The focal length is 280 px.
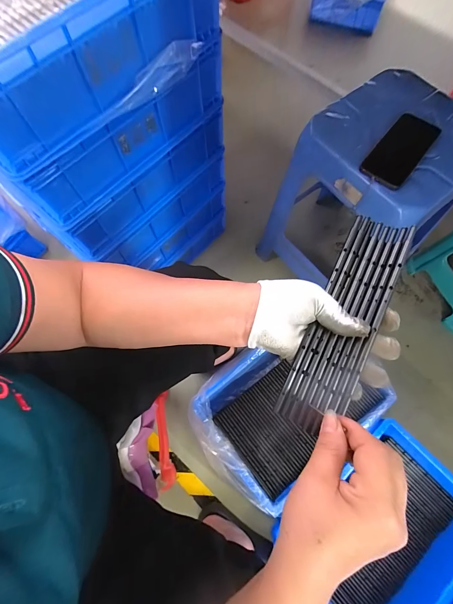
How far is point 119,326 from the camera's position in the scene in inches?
11.44

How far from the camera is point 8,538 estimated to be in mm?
172

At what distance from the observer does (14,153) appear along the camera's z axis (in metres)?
0.37

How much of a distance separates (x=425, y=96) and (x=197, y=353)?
625mm

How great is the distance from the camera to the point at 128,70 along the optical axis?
412 mm

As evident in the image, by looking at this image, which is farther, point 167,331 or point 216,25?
point 216,25

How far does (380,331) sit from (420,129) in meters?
0.43

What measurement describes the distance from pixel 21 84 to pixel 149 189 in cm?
24.7

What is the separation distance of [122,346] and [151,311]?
0.246 feet

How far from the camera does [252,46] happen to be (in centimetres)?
102.6

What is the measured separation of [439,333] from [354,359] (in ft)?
2.48

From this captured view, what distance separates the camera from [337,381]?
261mm

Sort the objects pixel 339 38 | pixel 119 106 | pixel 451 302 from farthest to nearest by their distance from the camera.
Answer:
pixel 339 38 > pixel 451 302 > pixel 119 106

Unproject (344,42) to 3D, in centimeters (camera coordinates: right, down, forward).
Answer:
(51.2, -110.5, 126.7)

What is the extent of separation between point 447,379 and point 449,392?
0.115ft

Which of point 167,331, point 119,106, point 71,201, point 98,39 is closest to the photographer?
point 167,331

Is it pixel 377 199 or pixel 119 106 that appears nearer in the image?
pixel 119 106

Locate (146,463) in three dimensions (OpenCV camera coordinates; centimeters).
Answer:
(-15.2, 31.1, 50.4)

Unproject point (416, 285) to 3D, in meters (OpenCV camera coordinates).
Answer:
(0.608, -0.044, 0.867)

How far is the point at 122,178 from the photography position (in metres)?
0.51

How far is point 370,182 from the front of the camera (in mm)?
472

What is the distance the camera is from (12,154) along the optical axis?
0.37 m

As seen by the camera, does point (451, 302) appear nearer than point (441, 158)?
No
